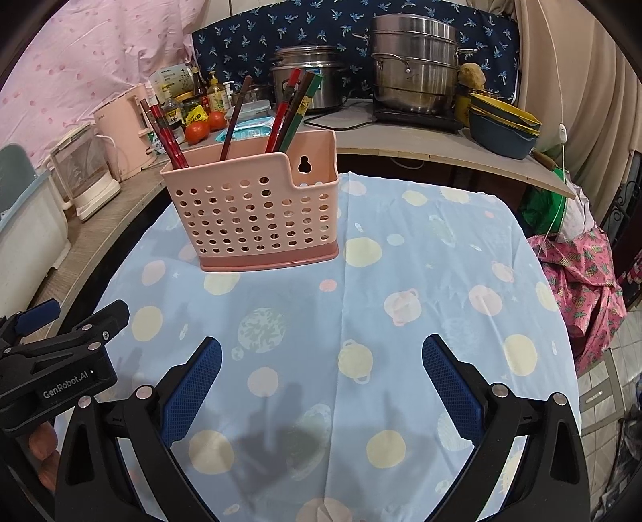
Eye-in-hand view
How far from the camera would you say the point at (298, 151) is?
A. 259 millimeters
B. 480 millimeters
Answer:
A
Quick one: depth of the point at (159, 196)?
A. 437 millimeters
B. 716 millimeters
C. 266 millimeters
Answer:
A
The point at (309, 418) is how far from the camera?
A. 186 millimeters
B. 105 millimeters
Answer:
A
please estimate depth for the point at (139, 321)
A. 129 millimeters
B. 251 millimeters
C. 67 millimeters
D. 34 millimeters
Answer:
B
